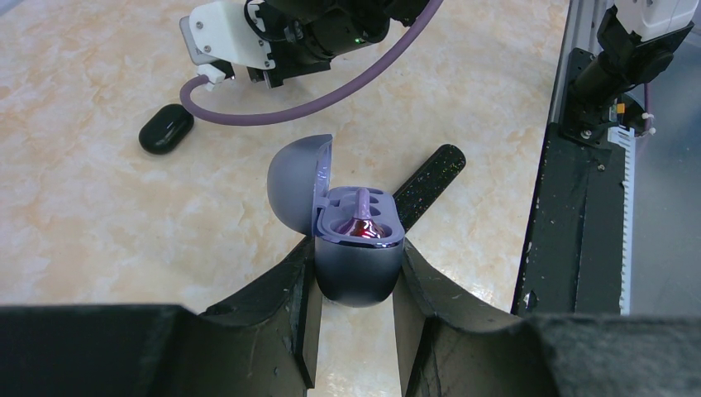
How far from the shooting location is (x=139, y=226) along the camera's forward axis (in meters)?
0.361

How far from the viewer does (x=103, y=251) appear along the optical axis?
345 millimetres

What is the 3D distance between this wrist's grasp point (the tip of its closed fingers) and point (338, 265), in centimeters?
4.9

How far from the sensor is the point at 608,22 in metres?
0.446

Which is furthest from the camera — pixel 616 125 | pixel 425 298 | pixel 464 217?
pixel 616 125

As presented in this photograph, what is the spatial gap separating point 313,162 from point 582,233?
449mm

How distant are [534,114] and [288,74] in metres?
0.363

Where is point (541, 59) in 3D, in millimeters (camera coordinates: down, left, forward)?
(-227, -301, 578)

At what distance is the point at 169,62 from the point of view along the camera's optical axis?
0.454 m

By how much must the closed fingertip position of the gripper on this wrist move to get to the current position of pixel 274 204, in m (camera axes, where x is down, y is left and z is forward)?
(-0.018, 0.024, -0.046)

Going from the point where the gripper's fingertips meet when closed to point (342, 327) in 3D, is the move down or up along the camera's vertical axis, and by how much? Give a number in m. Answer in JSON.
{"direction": "down", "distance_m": 0.108}

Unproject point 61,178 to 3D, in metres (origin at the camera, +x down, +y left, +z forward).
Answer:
(-0.021, 0.307, 0.368)

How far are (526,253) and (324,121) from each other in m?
0.293

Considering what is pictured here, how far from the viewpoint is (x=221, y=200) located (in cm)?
38.7

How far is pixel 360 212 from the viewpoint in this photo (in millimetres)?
105

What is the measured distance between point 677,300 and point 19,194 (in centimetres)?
73.2

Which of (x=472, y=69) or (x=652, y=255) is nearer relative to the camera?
(x=652, y=255)

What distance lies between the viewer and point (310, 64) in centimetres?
38.1

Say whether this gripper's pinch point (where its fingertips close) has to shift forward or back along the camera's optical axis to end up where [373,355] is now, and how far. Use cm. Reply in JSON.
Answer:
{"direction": "forward", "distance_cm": 19.6}

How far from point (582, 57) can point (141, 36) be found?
0.666 metres

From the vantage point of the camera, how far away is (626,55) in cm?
43.3

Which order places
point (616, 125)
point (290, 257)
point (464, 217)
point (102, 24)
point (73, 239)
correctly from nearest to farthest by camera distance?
point (290, 257) → point (73, 239) → point (464, 217) → point (102, 24) → point (616, 125)

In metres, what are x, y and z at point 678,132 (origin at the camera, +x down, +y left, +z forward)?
(-0.102, -0.499, 0.548)

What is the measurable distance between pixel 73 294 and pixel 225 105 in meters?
0.253

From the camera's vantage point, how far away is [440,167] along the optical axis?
1.354ft

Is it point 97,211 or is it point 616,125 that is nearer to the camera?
point 97,211

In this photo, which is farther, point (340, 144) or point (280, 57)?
point (340, 144)
